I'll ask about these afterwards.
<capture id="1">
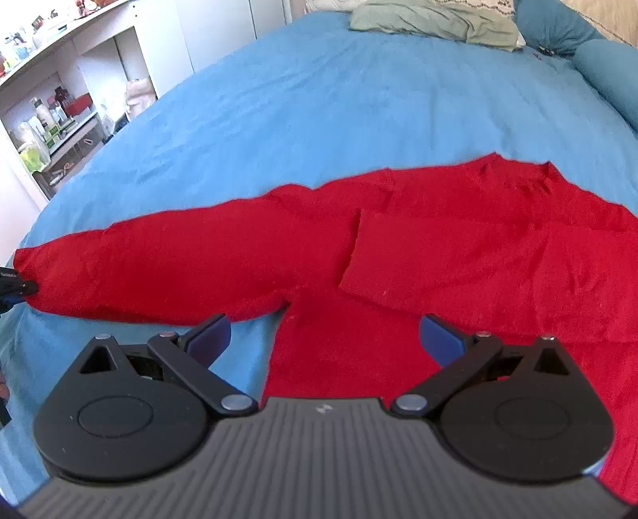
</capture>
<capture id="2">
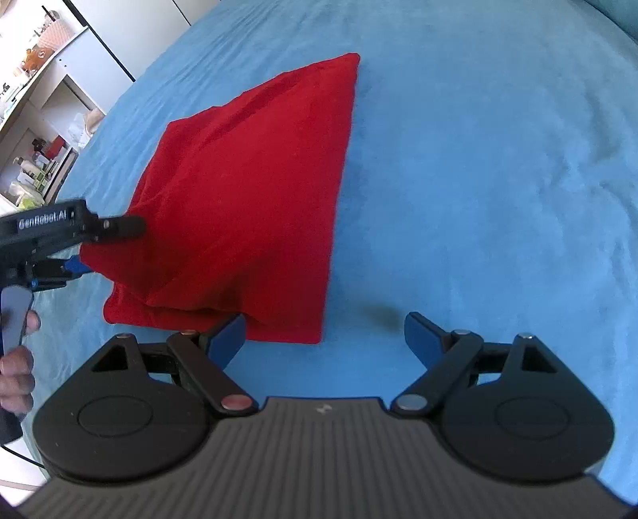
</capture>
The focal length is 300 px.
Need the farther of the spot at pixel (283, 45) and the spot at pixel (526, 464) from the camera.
The spot at pixel (283, 45).
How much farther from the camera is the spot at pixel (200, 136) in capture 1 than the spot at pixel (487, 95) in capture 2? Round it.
8 inches.
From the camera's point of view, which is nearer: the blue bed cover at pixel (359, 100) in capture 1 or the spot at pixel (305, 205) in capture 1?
The spot at pixel (305, 205) in capture 1.
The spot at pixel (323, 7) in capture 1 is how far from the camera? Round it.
42 inches.
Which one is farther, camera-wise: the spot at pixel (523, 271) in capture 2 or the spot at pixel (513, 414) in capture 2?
The spot at pixel (523, 271) in capture 2.
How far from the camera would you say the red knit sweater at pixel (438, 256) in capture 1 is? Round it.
8 inches.
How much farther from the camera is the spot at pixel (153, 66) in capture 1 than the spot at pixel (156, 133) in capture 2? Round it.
9 inches.
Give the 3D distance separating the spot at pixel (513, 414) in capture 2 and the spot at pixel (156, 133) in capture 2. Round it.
18 inches.
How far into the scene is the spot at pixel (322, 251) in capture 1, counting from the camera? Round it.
9 inches.
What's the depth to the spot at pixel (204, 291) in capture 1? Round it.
8 inches.
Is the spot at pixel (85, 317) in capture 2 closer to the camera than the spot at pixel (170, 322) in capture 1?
No.
